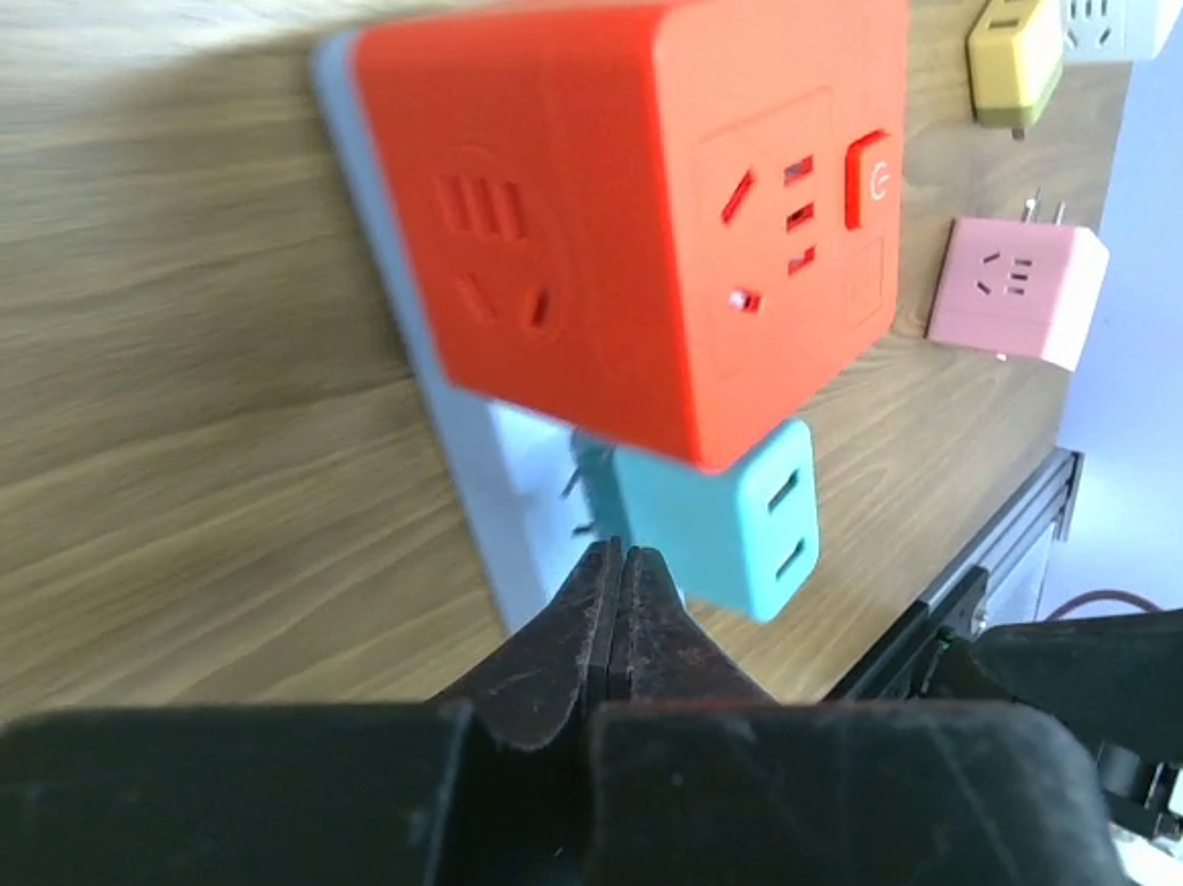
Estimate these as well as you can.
[request] Would you mind estimating how wide the plug at (1021, 282) is?
[reply] approximately 69mm
[request] between the plug at (1021, 282) and the orange cube adapter which is further from camera
[reply] the plug
